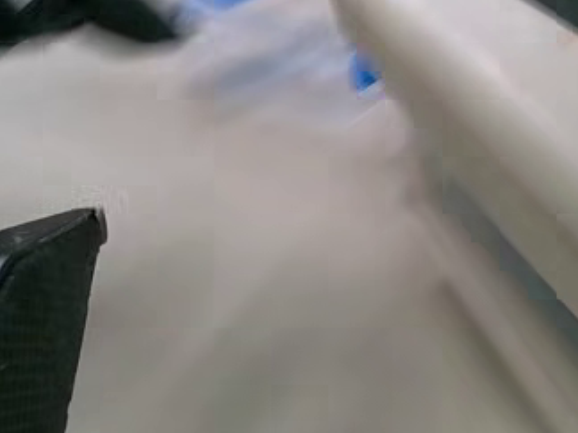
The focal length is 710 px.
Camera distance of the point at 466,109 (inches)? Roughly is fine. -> ~4in
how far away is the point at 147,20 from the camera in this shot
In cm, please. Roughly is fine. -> ~27cm
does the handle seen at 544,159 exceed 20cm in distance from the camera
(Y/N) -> N
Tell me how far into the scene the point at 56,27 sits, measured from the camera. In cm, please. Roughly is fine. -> ~26cm
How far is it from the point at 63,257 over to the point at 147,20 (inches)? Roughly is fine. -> ~8in
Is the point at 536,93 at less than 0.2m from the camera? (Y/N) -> Y
